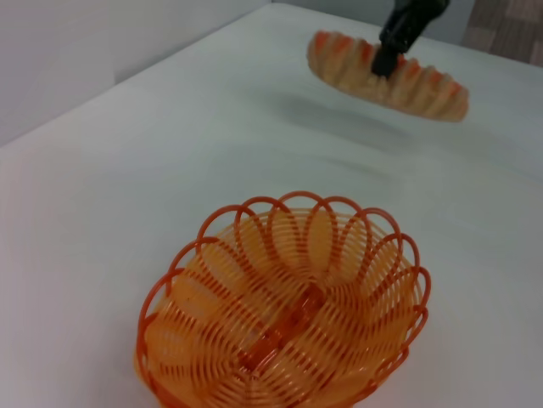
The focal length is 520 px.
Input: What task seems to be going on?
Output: Moving a bread-like item near a basket
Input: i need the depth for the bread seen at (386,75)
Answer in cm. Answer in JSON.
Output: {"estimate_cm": 42.3}
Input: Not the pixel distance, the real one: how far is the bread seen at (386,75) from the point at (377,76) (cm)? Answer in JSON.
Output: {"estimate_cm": 0.8}
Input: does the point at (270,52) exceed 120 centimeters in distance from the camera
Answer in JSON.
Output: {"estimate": false}
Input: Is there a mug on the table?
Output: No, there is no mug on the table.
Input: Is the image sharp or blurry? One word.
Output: Blurry
